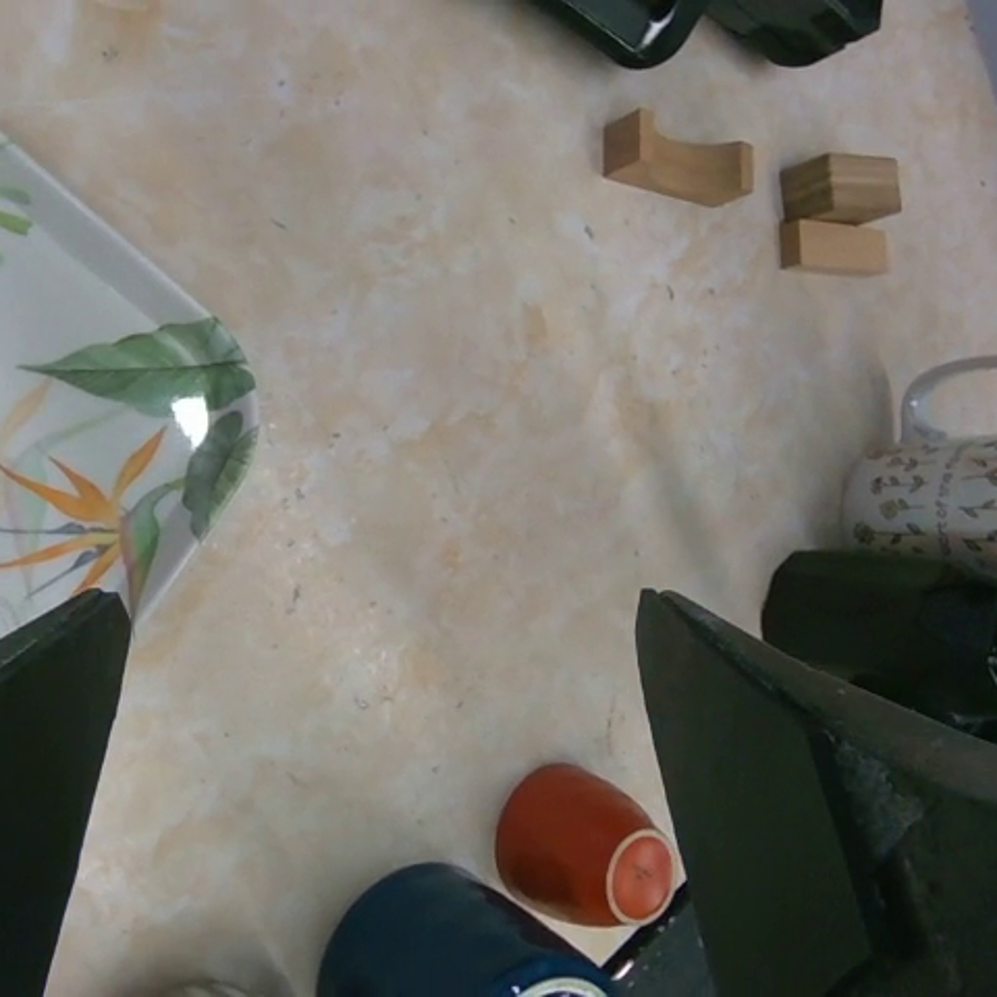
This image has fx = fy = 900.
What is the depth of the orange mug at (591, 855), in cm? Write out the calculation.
Real size ≈ 7.3 cm
Endpoints: (506, 806), (668, 899)
Size in pixels = √((668 - 506)² + (899 - 806)²) = 187 px
Depth = focal length × real size / size in pixels = 900 × 7.3 / 187 = 35.1 cm
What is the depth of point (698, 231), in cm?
45.7
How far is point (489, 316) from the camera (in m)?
0.395
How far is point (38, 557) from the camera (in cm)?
30.0
